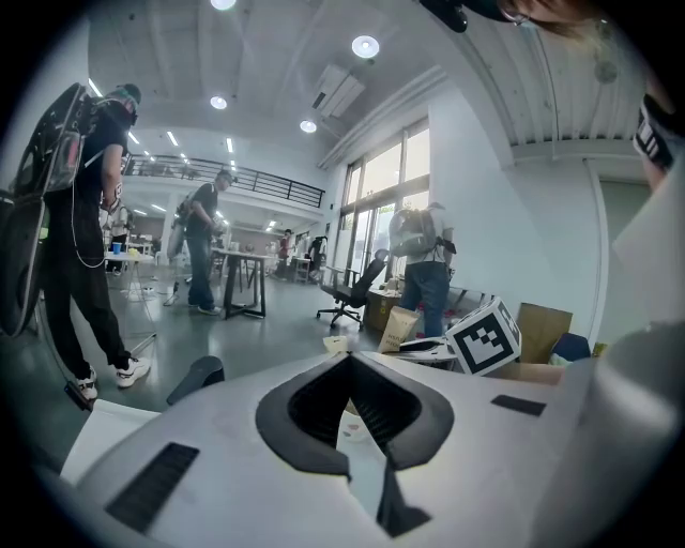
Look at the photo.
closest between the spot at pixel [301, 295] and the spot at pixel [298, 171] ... the spot at pixel [301, 295]
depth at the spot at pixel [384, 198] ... 3.63 m
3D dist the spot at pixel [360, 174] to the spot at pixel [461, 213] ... 3.72 m
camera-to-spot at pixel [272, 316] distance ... 1.92 m
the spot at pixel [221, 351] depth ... 0.98 m
